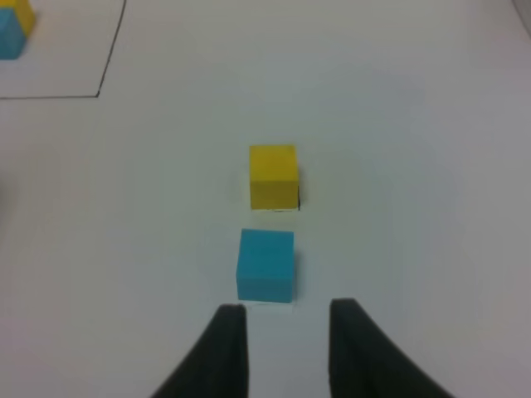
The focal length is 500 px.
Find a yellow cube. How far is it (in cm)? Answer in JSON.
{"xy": [273, 176], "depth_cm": 41.8}
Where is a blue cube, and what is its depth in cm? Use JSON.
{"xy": [266, 266], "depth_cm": 36.6}
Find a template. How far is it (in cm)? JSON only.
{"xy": [11, 25], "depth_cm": 57.5}
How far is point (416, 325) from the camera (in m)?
0.382
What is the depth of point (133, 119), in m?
0.518
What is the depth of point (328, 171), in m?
0.477
